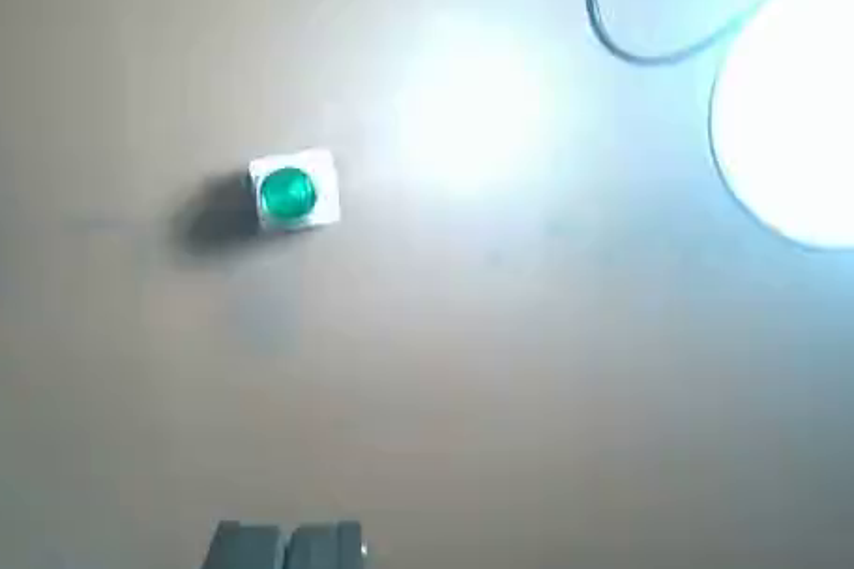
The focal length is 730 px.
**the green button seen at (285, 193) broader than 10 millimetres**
yes

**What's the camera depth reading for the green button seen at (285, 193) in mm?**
About 294 millimetres.

